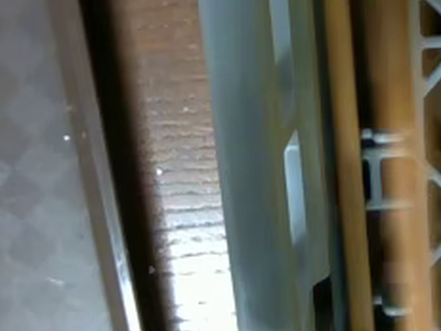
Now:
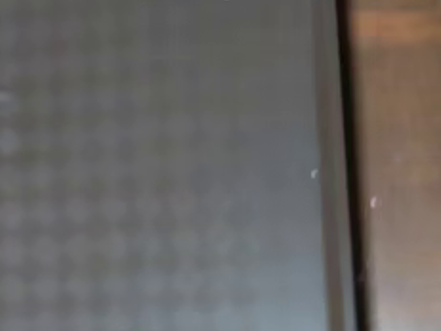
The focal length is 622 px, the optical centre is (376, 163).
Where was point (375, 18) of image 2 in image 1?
out of view
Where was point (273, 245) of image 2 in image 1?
[20, 236]
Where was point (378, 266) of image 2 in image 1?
[173, 254]
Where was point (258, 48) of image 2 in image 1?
out of view
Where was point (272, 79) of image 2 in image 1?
out of view
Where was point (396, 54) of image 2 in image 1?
out of view
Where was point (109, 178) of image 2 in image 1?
out of view
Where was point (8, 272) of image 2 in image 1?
out of view
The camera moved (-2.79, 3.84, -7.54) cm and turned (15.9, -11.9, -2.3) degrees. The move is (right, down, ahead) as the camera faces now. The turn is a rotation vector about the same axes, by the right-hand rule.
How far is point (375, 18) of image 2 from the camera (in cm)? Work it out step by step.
In image 1: out of view, so can't triangulate
Depth by eye ≈ 27.8 cm
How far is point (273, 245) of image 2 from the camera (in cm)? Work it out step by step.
In image 1: (20, 236)
Lens distortion: small
Corrected for the turn = (20, 236) rotated by (-15.9, 11.9, 2.3) degrees = (153, 394)
Disparity in y = 394 - 245 = 149 px
Pixels from centre = 394 - 163 = 231 px
Depth = (focal length × move down - pixels from centre × move ahead) / disparity = (622 × 3.84 - 231 × (-7.54)) / 149 = (2388.48 - (-1741.74)) / 149 = 4130.22 / 149 = 27.7 cm
